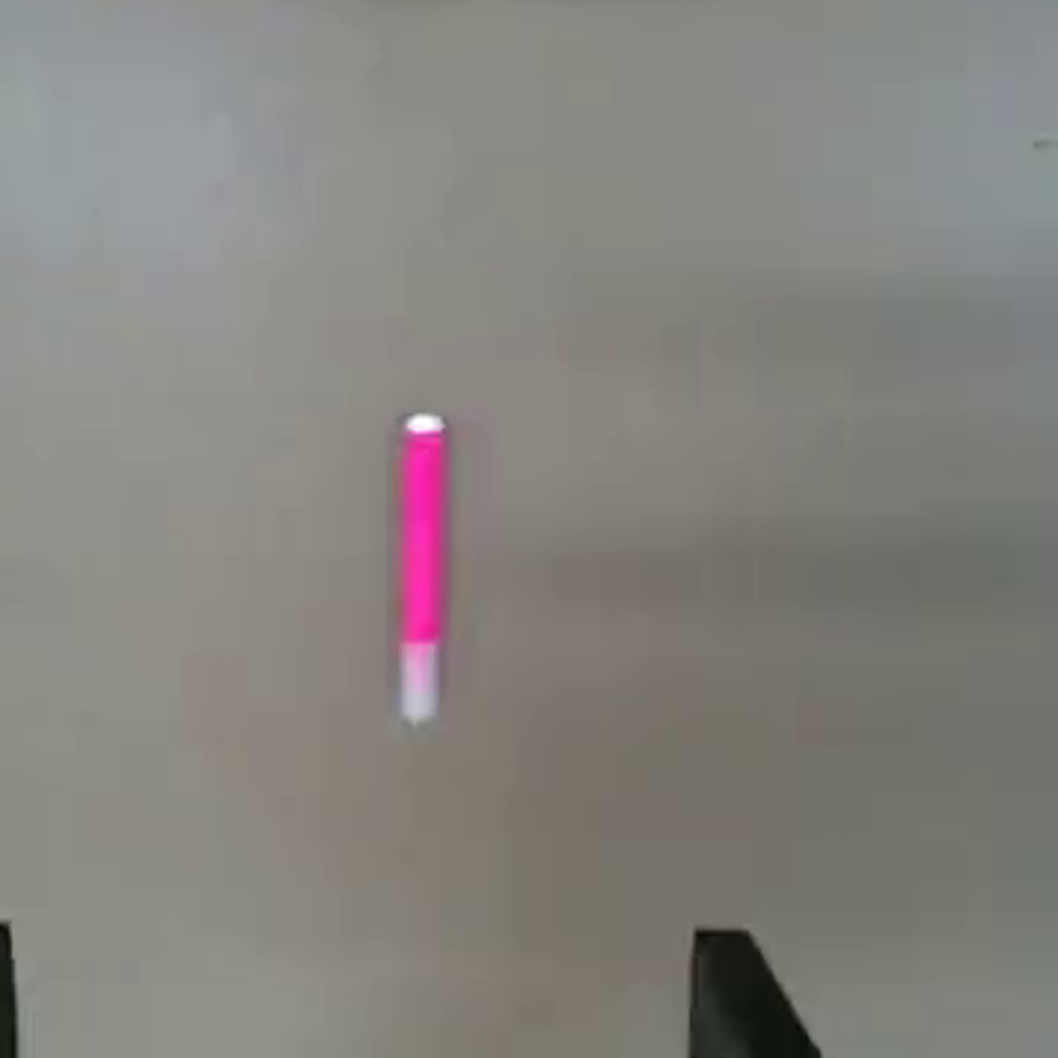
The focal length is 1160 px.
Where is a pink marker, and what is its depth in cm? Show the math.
Pixel: (426, 435)
Endpoints: (421, 723), (425, 414)
Span in pixels = sqrt((425 - 421)**2 + (723 - 414)**2) = 309 px
Physical span ~ 13.6 cm
Distance from the camera = focal length * physical span / span in pixels = 1160 * 13.6 / 309 = 51.1 cm
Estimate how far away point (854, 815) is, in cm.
52.6
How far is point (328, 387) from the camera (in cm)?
47.8
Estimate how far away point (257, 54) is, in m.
0.443
